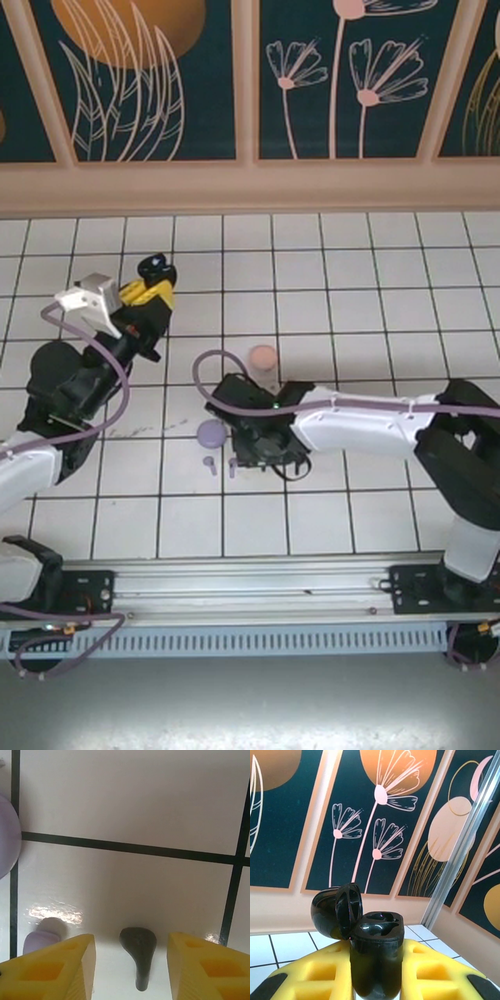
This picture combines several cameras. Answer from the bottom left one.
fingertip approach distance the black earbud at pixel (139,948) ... 0.9 cm
